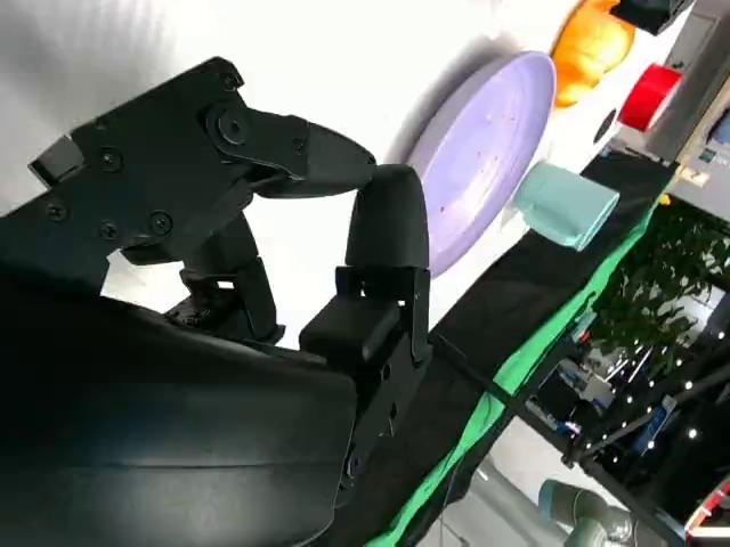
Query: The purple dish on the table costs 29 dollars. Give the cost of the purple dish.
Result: 29 dollars
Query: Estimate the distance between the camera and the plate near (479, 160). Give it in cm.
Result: 38.0 centimetres
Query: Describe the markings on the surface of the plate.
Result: It has a few small reddish specks scattered on it.
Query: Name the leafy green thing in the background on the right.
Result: a plant
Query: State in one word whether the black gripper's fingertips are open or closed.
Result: closed
